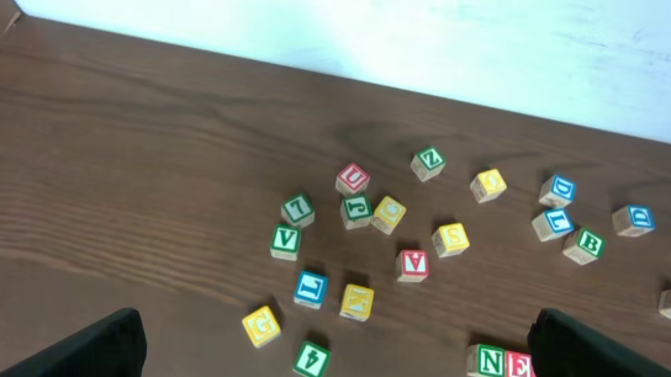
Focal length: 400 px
Need the farther of the surface at (304, 144) and the surface at (169, 344) from the camera.
=> surface at (304, 144)
Need the farther of the surface at (189, 240) and the surface at (412, 97) from the camera.
=> surface at (412, 97)
I want to know how far the surface at (120, 174) is from the camera. In centimetres, please.
=> 50.3
Is the surface at (424, 311) at less than 30 centimetres from the camera?
=> no
What's the depth to the surface at (217, 174) (centimetres)?
=> 51.5
